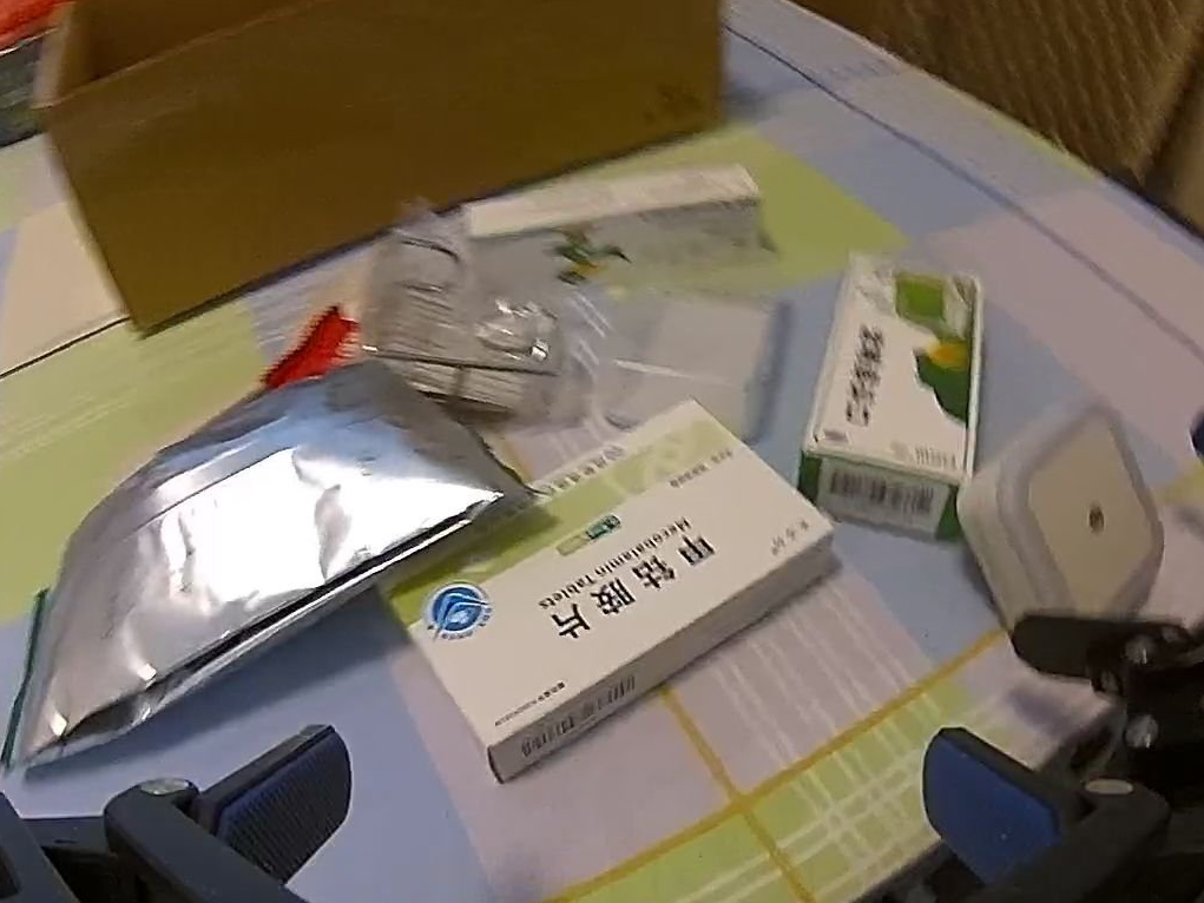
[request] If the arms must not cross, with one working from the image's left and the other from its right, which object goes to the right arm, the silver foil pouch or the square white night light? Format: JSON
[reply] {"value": "the square white night light"}
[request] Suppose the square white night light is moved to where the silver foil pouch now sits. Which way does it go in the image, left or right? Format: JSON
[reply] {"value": "left"}
